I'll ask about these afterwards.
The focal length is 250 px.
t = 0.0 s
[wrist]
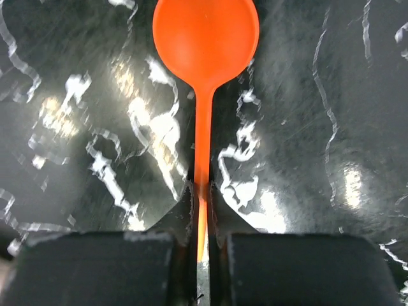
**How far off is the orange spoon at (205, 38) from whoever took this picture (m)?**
about 0.102 m

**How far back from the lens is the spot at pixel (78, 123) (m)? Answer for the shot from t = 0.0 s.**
about 0.132 m

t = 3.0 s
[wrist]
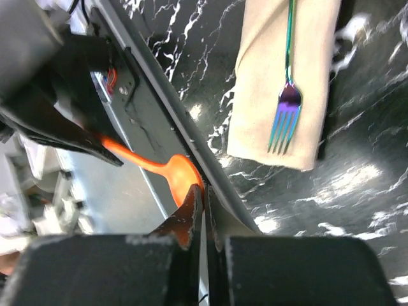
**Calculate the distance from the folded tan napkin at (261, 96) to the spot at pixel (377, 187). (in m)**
about 0.124 m

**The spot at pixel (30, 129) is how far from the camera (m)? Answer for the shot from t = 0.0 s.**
about 0.134 m

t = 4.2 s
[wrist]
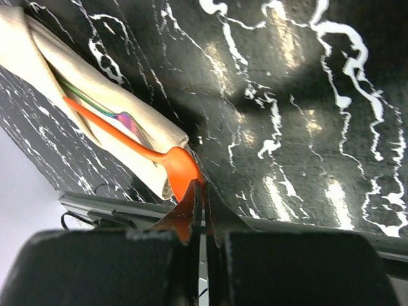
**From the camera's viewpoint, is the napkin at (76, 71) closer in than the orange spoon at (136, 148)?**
no

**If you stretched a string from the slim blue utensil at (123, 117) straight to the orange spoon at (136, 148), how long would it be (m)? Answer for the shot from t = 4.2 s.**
about 0.056 m

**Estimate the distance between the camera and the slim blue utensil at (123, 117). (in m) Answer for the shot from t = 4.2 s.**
about 0.227 m

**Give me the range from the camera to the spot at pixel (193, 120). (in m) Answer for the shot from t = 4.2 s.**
about 0.204 m

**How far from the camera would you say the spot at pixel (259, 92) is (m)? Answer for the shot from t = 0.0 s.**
about 0.123 m

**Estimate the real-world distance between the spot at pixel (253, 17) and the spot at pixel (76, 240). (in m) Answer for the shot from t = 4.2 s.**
about 0.137 m

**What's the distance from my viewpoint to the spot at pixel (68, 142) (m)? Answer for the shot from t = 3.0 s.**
about 0.184 m

